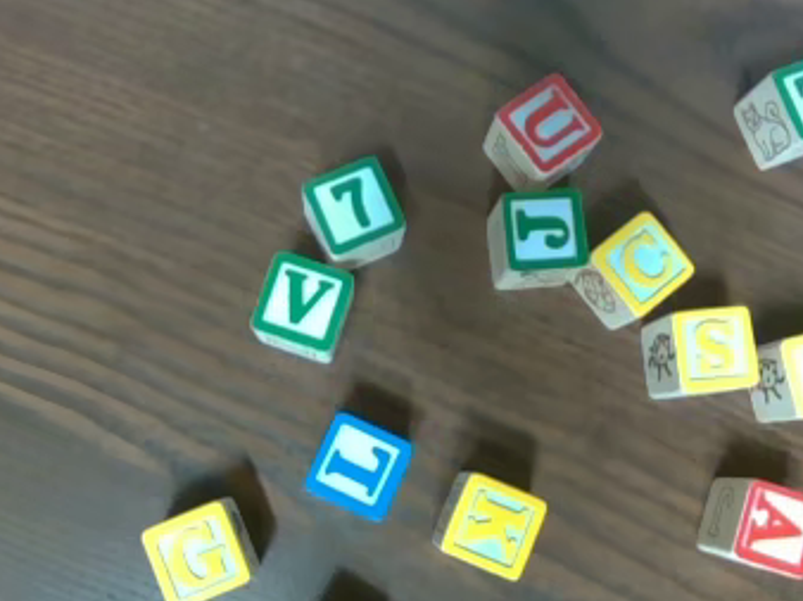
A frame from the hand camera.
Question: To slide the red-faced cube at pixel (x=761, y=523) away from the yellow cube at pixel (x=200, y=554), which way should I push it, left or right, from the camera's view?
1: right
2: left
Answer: 1

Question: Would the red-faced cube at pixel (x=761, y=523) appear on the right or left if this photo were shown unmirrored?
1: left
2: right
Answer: 2

